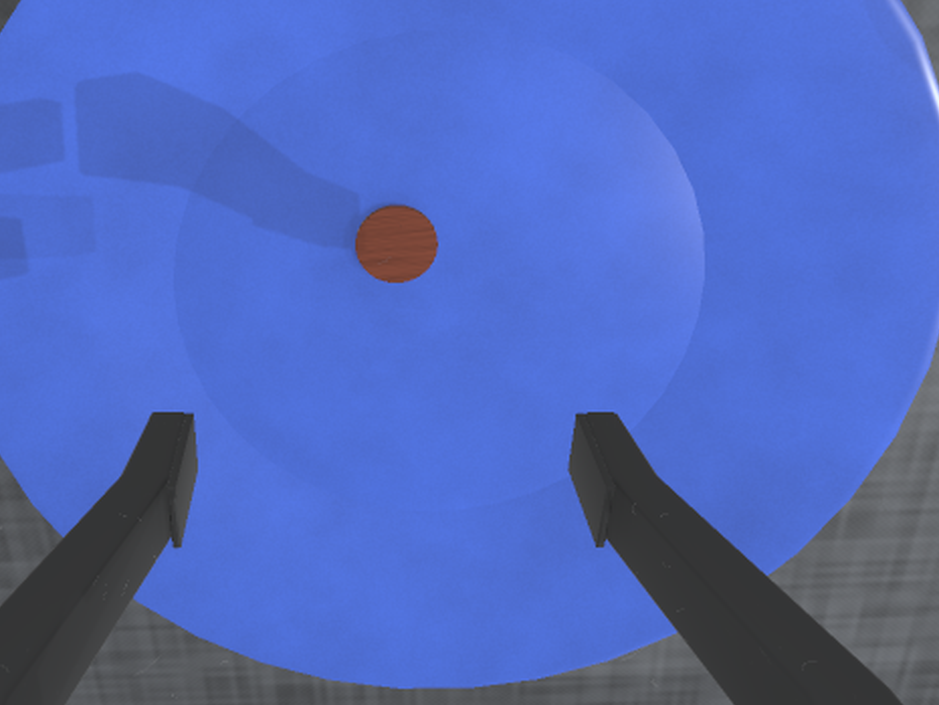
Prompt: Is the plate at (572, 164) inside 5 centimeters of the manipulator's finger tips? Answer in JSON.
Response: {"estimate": false}

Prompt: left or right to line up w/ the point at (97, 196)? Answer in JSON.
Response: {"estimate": "left"}

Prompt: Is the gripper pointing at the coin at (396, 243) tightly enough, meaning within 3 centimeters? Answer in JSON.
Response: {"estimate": true}

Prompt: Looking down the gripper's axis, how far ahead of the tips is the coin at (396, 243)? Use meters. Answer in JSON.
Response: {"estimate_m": 0.071}

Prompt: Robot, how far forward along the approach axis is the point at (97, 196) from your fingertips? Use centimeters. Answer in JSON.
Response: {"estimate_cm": 6.8}

